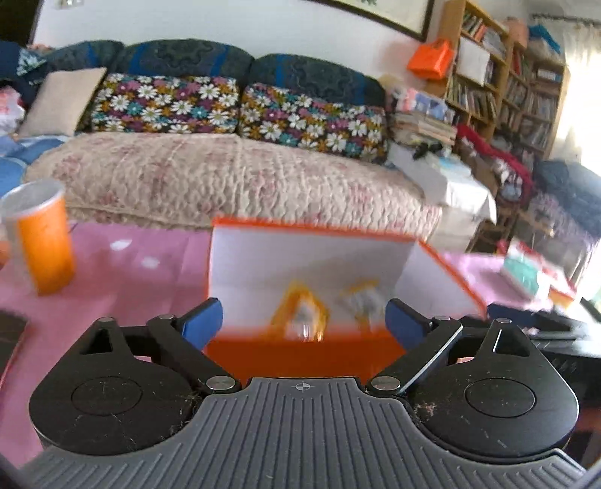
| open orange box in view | true |
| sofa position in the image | column 225, row 177 |
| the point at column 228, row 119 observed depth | 115 cm |
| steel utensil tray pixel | not in view |
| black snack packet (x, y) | no black snack packet in view |
